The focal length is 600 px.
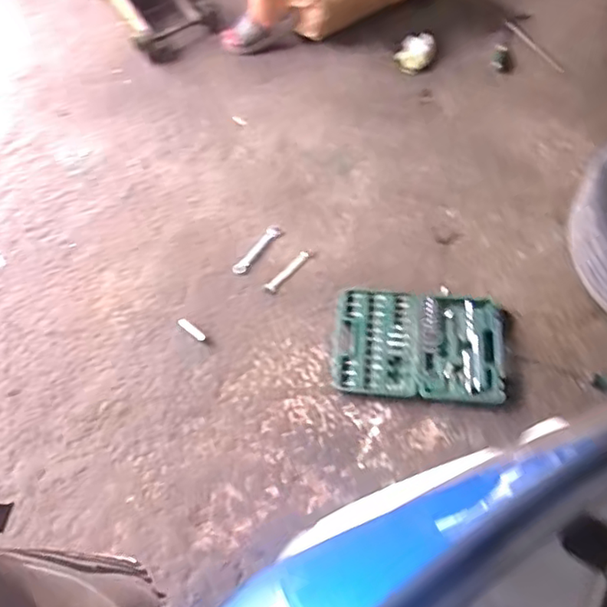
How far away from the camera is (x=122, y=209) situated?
1.654 m

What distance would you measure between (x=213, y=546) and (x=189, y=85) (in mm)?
1327

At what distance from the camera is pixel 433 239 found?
5.101ft

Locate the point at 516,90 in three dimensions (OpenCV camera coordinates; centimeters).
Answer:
(63.3, -63.5, 177.4)

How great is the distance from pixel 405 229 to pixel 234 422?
0.670 metres

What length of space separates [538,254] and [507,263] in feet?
0.282

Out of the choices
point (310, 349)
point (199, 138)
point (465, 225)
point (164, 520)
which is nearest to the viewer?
point (164, 520)

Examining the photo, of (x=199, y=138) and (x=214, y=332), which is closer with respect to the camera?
(x=214, y=332)

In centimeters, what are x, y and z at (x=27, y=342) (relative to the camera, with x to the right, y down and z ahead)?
(-68.6, 9.6, 148.0)

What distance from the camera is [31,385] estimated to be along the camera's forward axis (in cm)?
142.6

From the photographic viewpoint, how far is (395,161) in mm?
1691

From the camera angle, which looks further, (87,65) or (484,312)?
(87,65)

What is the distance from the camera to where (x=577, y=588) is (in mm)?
437

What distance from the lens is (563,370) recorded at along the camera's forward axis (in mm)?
1389

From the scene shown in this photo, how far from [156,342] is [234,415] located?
274mm

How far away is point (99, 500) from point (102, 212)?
0.779 meters

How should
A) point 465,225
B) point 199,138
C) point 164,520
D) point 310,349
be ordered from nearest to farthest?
point 164,520 → point 310,349 → point 465,225 → point 199,138

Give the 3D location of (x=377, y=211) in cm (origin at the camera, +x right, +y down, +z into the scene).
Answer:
(20.0, -24.7, 160.8)

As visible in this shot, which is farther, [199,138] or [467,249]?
[199,138]

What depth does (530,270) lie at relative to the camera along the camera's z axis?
1.512 m

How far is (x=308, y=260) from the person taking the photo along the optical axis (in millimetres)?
1538

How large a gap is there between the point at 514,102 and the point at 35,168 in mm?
1415

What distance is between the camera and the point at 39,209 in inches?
65.52
